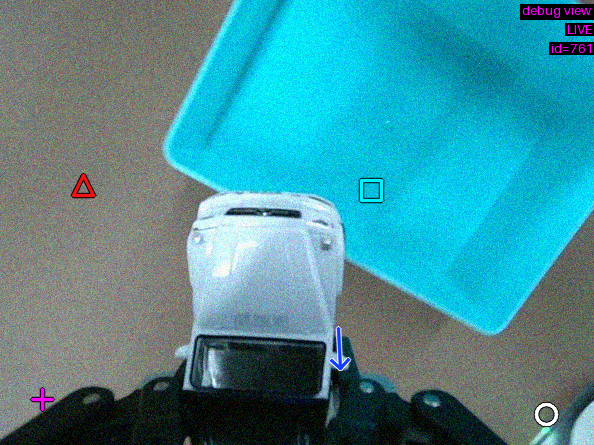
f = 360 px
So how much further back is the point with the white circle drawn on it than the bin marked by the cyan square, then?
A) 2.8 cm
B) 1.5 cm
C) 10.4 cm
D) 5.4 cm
C) 10.4 cm

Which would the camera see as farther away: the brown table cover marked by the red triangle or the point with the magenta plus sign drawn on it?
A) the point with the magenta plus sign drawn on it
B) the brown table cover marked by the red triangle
A) the point with the magenta plus sign drawn on it

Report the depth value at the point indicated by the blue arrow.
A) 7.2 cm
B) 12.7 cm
B) 12.7 cm

